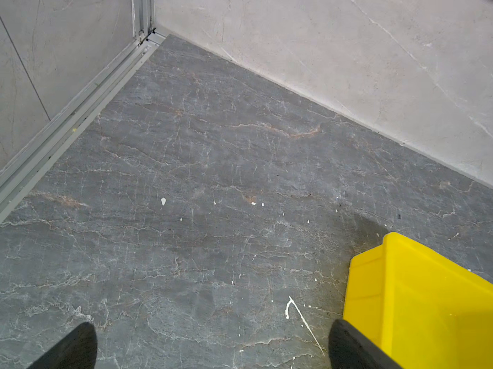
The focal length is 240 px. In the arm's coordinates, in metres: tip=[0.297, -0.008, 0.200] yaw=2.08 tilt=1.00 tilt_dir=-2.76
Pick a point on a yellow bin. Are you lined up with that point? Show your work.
Yellow bin: pixel (452, 328)
Where the gripper would land if lowered vertically: (175, 347)
Offset right in the picture ~ 0.373 m
Offset up in the picture ~ 0.020 m
Picture right, in the arm's axes = (cos(yaw), sin(yaw)) = (cos(2.08), sin(2.08)) = (-0.487, 0.873)
Picture up, in the arm's axes = (-sin(yaw), cos(yaw)) = (-0.873, -0.487)
Move = offset right * picture right + offset up * picture up = 0.373 * (-0.487, 0.873) + 0.020 * (-0.873, -0.487) = (-0.199, 0.316) m
New position = tip + move = (0.297, -0.008) + (-0.199, 0.316) = (0.098, 0.308) m
Length of the move = sqrt((-0.199)**2 + 0.316**2) = 0.373 m
Lined up (within 0.02 m)? 0.373 >= 0.02, so no
